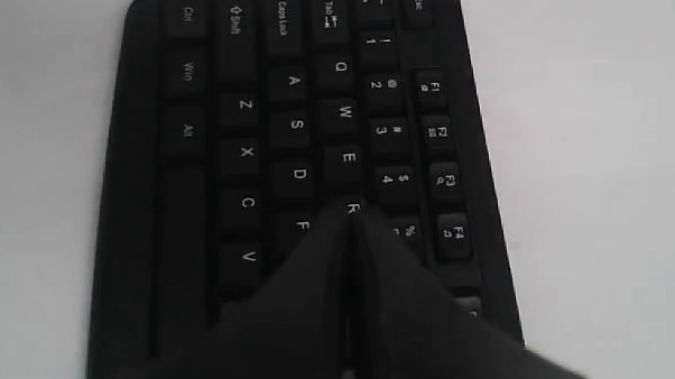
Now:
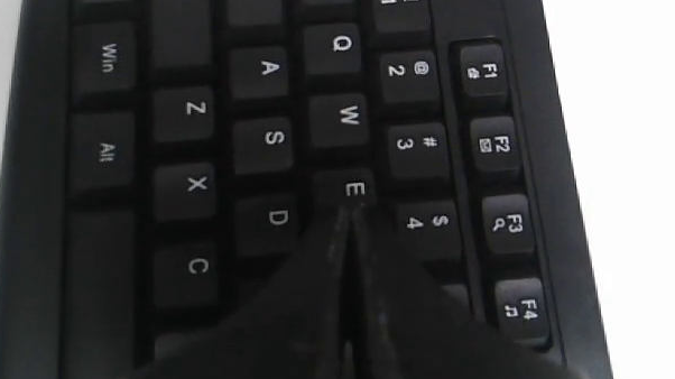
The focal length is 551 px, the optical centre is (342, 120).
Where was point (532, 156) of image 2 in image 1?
[461, 140]
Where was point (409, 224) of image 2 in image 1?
[384, 180]
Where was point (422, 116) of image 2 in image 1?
[392, 113]
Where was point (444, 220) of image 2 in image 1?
[406, 177]
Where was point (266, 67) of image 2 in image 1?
[292, 80]
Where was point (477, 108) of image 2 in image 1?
[426, 109]
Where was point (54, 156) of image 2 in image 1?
[150, 134]
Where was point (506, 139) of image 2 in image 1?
[445, 129]
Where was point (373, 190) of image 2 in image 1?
[360, 158]
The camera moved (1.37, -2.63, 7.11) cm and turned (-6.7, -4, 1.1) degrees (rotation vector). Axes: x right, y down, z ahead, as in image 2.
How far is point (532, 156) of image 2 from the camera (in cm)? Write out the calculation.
Same point in image 1: (461, 140)
Lens distortion: small
Corrected for the turn = (461, 140) rotated by (6.7, 4, -1.1) degrees = (502, 73)
Parallax in y = 73 - 156 = -83 px
Pixels from centre = 73 - 120 = -47 px
Depth = (focal length * move down - pixels from centre * move ahead) / parallax = (551 * (-2.63) - (-47) * 7.11) / (-83) = (-1449.13 - (-334.17)) / (-83) = -1114.96 / (-83) = 13.4 cm
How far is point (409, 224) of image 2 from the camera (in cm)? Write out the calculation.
Same point in image 1: (384, 180)
Lens distortion: small
Corrected for the turn = (384, 180) rotated by (6.7, 4, -1.1) degrees = (423, 114)
Parallax in y = 114 - 224 = -110 px
Pixels from centre = 114 - 120 = -6 px
Depth = (focal length * move down - pixels from centre * move ahead) / parallax = (551 * (-2.63) - (-6) * 7.11) / (-110) = (-1449.13 - (-42.66)) / (-110) = -1406.47 / (-110) = 12.8 cm
